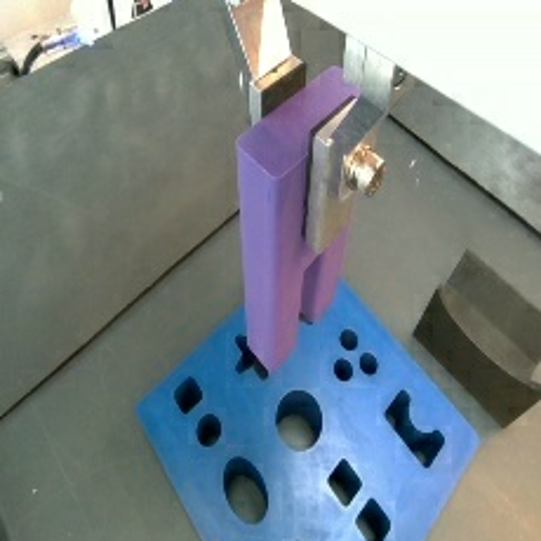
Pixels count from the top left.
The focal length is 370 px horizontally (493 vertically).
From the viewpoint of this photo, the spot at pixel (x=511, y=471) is 36.5cm away.
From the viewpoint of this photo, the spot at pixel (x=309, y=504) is 30.4cm away.
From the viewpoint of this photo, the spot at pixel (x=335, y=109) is 13.7cm away.
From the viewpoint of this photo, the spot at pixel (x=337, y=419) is 33.7cm away.
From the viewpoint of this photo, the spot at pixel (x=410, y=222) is 51.1cm away.
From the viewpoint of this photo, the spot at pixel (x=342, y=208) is 14.3cm away.
